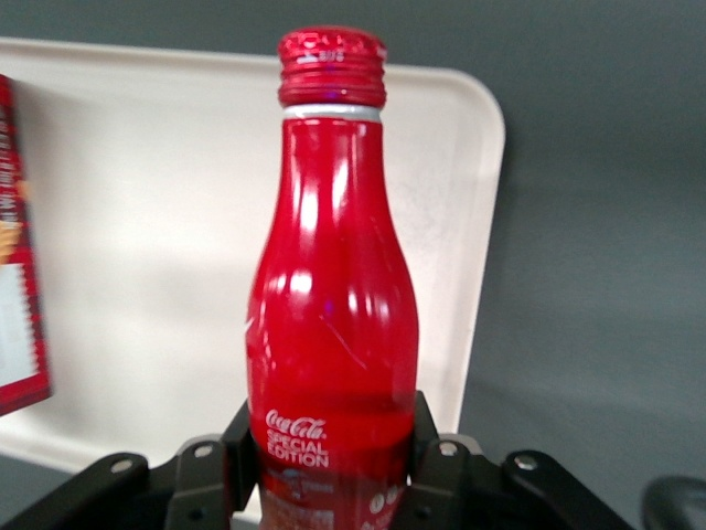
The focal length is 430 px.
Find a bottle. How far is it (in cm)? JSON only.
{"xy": [332, 336], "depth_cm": 10.4}
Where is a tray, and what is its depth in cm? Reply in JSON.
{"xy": [150, 146], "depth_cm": 27.2}
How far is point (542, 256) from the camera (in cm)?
23.6
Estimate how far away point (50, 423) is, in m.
0.295
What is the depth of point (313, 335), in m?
0.105
